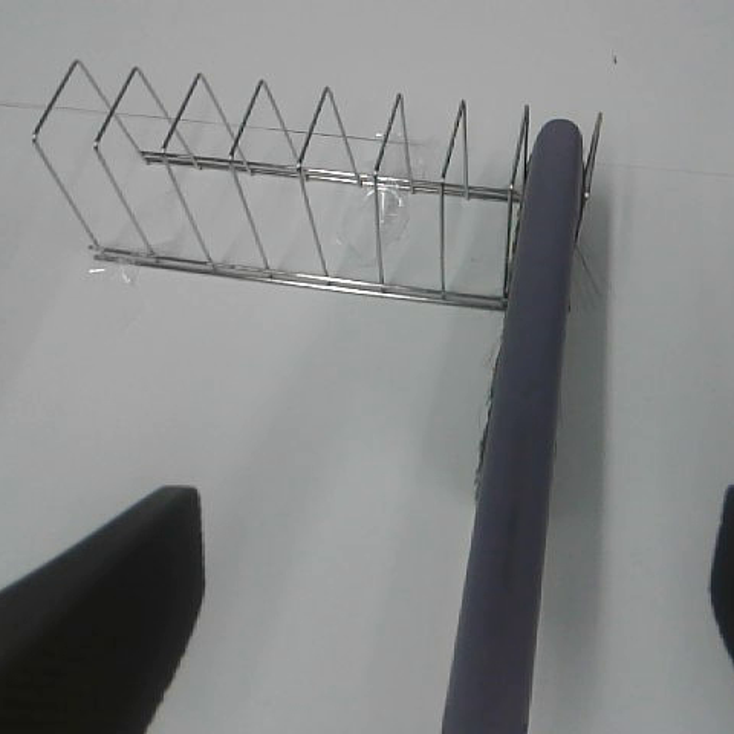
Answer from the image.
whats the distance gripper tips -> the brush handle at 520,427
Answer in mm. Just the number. 210
